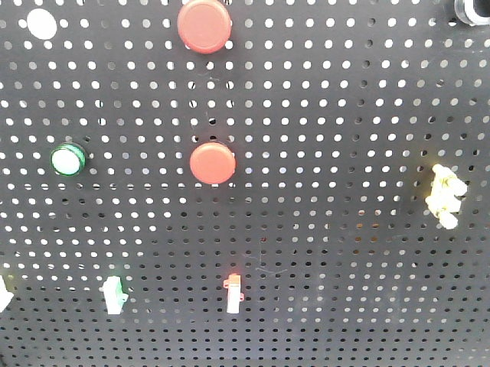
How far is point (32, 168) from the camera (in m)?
0.344
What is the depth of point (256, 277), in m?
0.405
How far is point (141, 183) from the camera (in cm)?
35.0
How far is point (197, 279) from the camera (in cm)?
40.4
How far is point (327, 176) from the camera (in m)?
0.349
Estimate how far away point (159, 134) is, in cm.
32.9
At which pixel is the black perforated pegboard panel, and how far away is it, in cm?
(184, 183), 35.3 cm
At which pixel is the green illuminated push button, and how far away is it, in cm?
(66, 160), 32.9 cm
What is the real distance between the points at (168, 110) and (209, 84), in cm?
4.2
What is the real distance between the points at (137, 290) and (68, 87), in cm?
22.2
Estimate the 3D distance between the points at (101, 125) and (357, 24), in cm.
22.8
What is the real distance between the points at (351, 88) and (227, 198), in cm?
14.9
